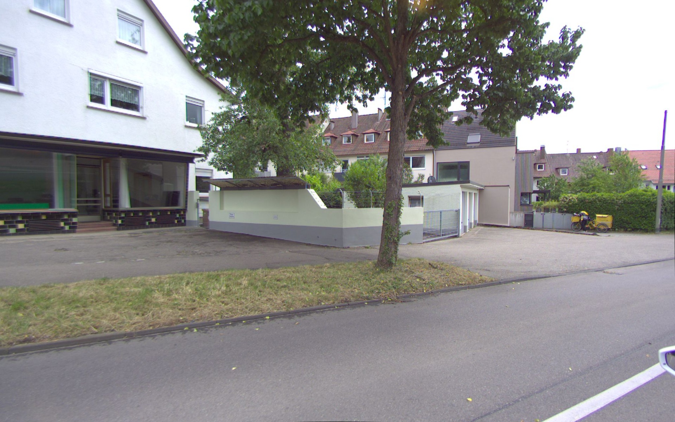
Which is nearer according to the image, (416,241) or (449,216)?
(416,241)

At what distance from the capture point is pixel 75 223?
12.2m

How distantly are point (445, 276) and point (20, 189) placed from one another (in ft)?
60.8

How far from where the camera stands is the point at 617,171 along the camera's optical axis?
3320 centimetres

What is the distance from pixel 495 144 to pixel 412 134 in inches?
988

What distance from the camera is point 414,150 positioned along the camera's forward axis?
3576 cm

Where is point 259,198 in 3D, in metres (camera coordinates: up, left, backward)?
(0.55, 3.04, -13.16)

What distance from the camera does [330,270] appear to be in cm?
695

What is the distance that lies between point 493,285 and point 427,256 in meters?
2.67

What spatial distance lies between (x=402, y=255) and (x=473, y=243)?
17.0 feet

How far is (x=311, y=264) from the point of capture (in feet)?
25.8

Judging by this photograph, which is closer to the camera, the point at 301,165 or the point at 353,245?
the point at 353,245

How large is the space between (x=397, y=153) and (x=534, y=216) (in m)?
25.8

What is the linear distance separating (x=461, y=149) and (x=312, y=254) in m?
28.3

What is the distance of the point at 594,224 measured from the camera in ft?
83.1

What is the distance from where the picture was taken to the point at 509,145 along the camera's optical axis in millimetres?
31899

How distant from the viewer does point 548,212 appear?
27.9 metres

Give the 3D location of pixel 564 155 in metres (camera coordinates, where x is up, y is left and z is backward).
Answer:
(9.94, -40.30, -62.06)

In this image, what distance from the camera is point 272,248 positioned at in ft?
33.0

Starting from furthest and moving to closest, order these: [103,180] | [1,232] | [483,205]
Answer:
[483,205], [103,180], [1,232]

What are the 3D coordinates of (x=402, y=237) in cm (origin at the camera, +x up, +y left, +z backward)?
(-83, -227, -1255)

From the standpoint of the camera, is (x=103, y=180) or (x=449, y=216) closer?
(x=103, y=180)

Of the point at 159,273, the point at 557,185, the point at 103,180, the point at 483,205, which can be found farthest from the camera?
the point at 557,185
